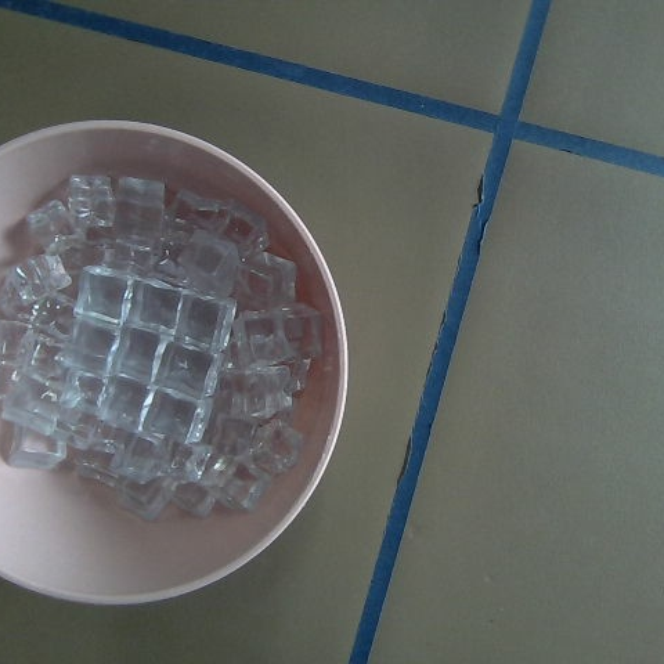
### For a 1.2 centimeters opening, is the ice at (210, 259) narrow enough?
No.

